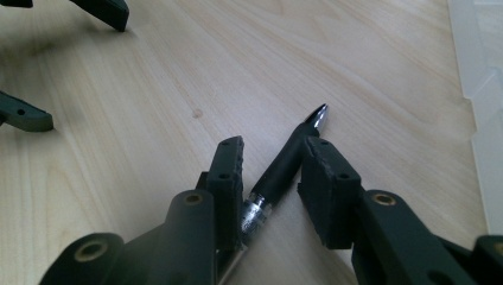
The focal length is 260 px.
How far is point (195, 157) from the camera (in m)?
0.127
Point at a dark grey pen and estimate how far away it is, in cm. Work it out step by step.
Position in the image: (271, 187)
Opposite edges: (256, 182), (279, 199)
Apparent span = sqrt((279 - 256)**2 + (199 - 182)**2) = 29 px
Actual span ~ 1.2 cm
Depth = focal length * actual span / apparent span = 260 * 1.2 / 29 = 10.8 cm
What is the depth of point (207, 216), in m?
0.061
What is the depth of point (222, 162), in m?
0.080
